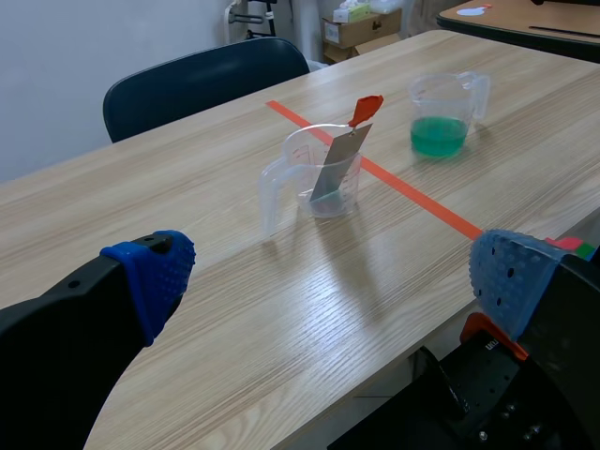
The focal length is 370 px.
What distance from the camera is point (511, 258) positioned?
0.10 meters

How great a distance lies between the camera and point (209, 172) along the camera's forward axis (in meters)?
0.55

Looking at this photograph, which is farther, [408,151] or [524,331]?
[408,151]

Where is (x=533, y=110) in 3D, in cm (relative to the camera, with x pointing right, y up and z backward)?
(36.7, 19.5, -58.1)

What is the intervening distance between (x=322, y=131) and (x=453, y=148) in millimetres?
194

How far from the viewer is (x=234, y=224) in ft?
1.51

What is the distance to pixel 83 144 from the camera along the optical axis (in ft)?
3.65

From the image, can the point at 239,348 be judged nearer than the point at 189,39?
Yes

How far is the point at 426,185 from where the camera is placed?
0.47m

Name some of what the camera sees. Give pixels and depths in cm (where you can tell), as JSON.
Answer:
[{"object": "beaker", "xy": [444, 117]}, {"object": "strip", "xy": [337, 163], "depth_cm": 38.6}]

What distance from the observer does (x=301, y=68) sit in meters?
0.81

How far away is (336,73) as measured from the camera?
0.78 m

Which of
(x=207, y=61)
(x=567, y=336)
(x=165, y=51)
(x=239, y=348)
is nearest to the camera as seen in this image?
(x=567, y=336)

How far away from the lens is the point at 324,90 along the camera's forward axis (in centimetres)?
72.3

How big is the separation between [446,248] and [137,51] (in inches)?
52.56

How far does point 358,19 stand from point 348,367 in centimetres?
263.7

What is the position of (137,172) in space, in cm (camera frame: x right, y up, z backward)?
(-26.0, 9.5, -57.5)

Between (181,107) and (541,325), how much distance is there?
0.75 metres
